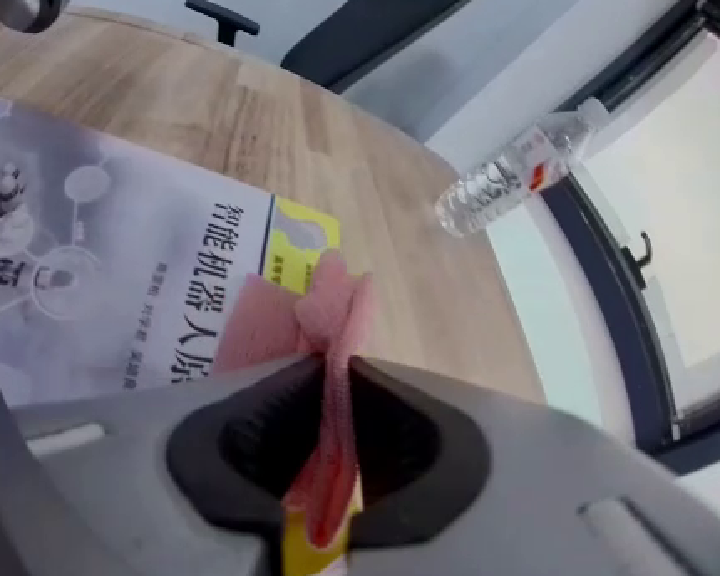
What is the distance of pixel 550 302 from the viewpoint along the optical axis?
2.077 feet

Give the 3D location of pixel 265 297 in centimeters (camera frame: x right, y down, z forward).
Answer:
(-4.7, 0.6, 12.4)

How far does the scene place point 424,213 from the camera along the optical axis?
29.0 centimetres

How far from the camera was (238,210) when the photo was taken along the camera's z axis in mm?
119

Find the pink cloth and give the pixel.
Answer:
(313, 300)

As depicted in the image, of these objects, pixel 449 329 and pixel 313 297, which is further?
pixel 449 329

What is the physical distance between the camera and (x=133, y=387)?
0.07 meters

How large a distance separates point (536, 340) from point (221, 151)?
2.699 feet

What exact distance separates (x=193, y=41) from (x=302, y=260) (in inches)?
11.41

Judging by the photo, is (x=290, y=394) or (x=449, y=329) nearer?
(x=290, y=394)

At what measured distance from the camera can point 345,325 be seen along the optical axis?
0.12 m

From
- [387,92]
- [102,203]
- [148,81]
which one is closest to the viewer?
[102,203]

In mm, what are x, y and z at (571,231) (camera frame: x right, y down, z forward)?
(572, -121, 568)

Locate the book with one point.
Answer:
(82, 257)

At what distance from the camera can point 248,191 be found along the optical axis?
12.7cm

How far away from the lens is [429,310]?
21.8cm

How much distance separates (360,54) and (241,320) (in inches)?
16.43

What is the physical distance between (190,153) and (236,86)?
116 millimetres

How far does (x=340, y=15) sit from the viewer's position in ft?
1.29
